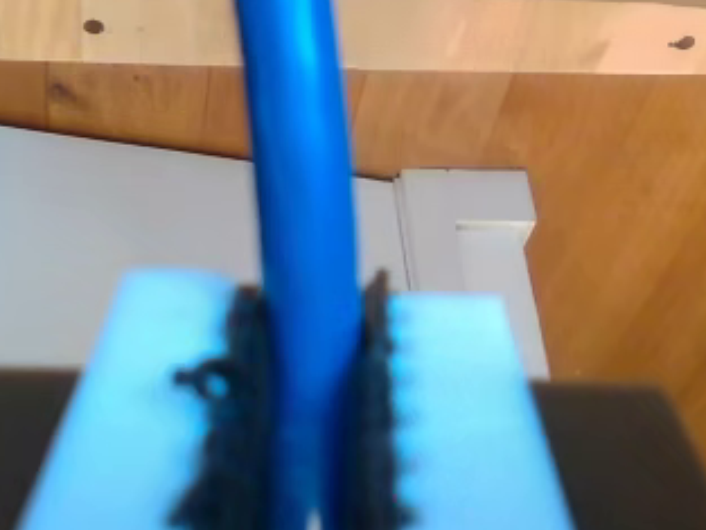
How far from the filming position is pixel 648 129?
7.119ft

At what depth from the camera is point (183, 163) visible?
6.892 feet

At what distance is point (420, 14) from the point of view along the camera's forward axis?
57.1cm

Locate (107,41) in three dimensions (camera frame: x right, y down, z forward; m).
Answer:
(-0.104, -0.094, 0.584)

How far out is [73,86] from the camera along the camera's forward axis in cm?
199.6

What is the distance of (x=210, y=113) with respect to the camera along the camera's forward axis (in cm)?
207.1

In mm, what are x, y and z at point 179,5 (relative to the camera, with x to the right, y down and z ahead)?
(-71, -107, 571)

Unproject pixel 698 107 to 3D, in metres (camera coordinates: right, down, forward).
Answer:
(0.530, -0.242, 2.132)

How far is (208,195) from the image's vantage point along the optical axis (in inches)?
82.11

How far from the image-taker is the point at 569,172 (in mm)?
2244

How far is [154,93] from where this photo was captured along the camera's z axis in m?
2.02

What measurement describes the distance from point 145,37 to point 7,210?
1426mm

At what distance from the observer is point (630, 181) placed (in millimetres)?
2277
